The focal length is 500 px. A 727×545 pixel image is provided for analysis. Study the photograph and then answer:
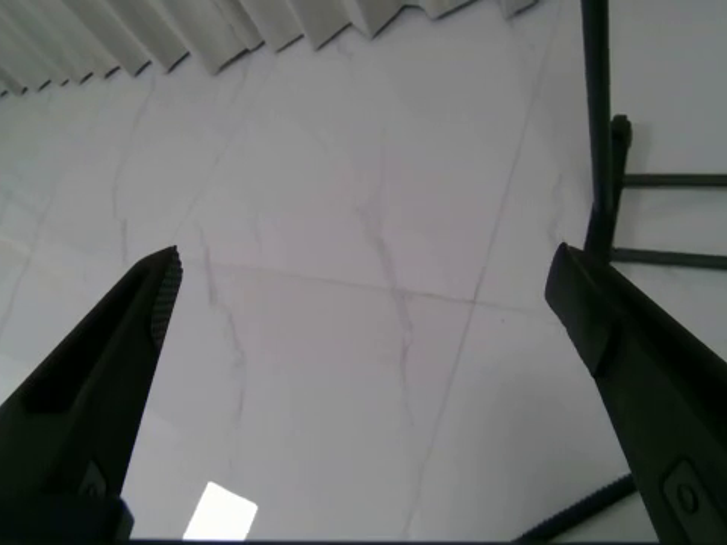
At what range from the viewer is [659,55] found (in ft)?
3.160

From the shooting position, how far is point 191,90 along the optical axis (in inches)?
62.65

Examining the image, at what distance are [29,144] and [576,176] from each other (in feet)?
6.667

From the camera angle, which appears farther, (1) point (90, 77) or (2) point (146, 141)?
(1) point (90, 77)

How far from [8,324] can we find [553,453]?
1430mm

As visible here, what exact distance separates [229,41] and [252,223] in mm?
733

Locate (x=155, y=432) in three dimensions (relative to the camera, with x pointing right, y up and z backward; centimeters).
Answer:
(-41.3, -31.8, -95.0)

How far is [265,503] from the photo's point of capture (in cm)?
79.6

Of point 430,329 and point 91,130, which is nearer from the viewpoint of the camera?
point 430,329

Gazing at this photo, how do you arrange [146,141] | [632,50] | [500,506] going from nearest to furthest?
[500,506], [632,50], [146,141]

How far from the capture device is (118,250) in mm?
1302

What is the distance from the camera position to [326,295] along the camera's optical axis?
3.174 ft

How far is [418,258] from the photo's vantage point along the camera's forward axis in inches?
36.68

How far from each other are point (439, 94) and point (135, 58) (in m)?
1.281

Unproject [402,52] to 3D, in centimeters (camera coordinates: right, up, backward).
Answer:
(9.6, 55.9, -126.5)

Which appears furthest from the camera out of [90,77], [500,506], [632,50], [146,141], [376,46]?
[90,77]

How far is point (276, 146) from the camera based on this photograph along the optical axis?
1268 millimetres

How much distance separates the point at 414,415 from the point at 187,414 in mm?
458

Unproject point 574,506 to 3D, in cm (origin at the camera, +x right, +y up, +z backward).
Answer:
(26.2, -29.2, -63.3)

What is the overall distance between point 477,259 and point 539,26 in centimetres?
60.7

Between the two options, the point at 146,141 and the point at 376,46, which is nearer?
the point at 376,46

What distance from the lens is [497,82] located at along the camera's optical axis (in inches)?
42.75

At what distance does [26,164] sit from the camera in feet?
5.962
